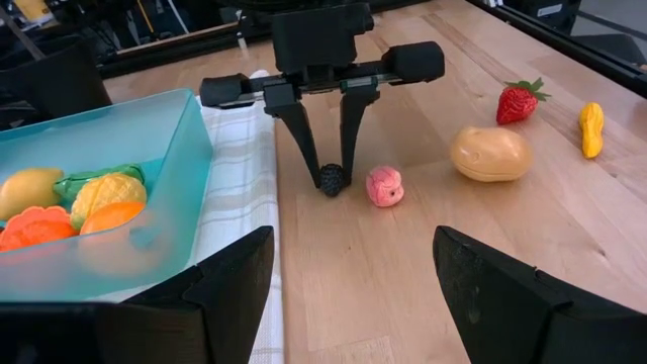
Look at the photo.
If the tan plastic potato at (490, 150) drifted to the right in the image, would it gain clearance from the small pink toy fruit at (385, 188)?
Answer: yes
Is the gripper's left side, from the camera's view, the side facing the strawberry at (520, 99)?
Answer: no
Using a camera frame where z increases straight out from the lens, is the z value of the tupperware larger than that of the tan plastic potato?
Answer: yes
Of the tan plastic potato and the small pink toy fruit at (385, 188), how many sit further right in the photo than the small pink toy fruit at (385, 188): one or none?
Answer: one
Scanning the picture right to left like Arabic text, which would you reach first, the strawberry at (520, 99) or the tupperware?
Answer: the strawberry
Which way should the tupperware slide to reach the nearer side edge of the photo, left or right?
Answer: left
